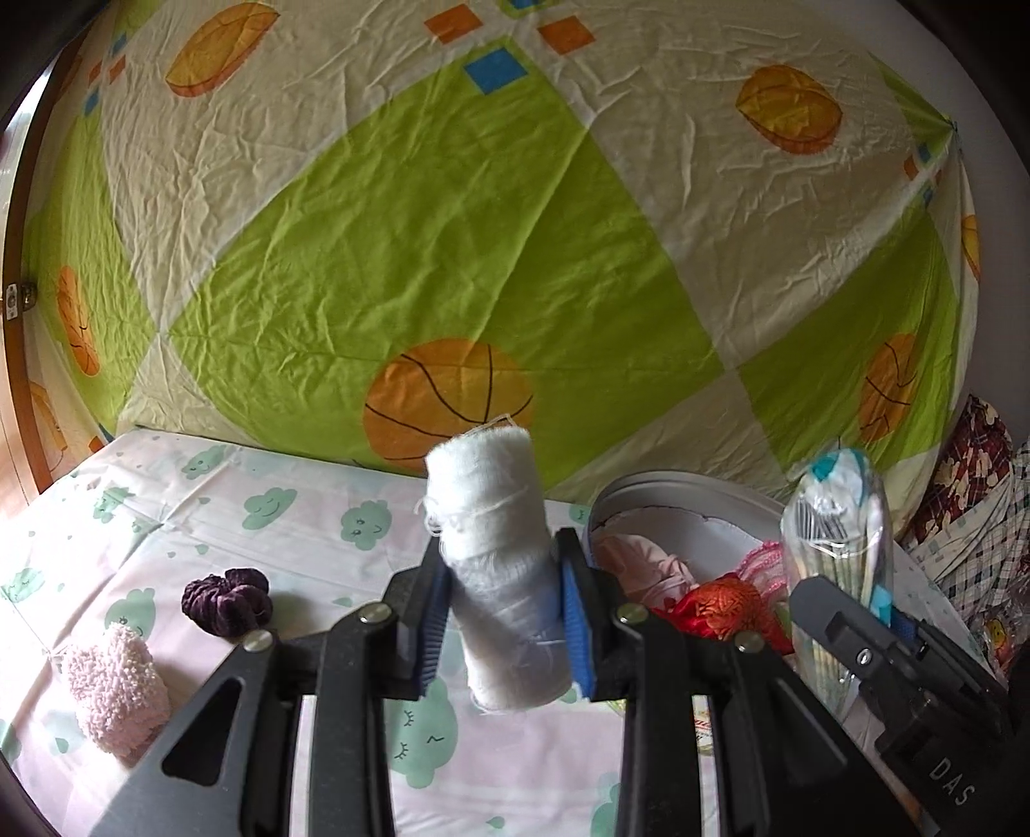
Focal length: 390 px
Which of the white gauze roll and the tin is the camera farther from? Answer: The tin
40 mm of clearance, enough for the white gauze roll? True or false? Answer: True
What is the true 3D distance from the desk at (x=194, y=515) to the white gauze roll at (x=496, y=560)? Answer: 325 mm
